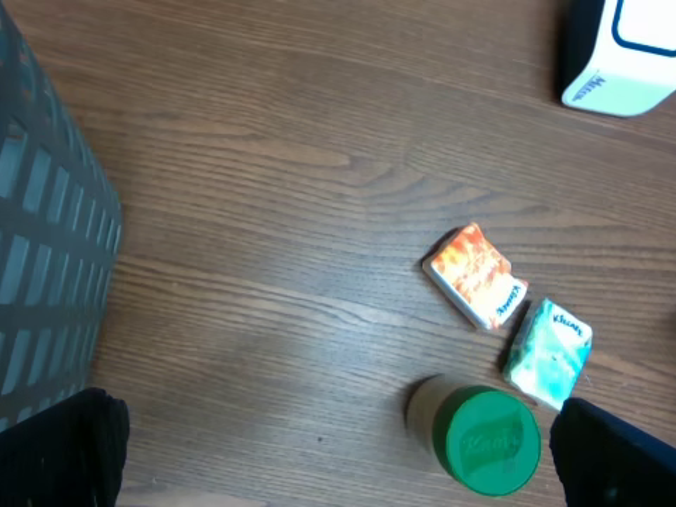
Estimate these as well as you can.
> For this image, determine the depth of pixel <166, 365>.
349 mm
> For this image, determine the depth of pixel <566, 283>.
408 mm
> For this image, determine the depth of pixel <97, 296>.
299 mm
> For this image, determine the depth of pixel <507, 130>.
422 mm
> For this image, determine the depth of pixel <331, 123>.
397 mm
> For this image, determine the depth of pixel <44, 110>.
178 mm
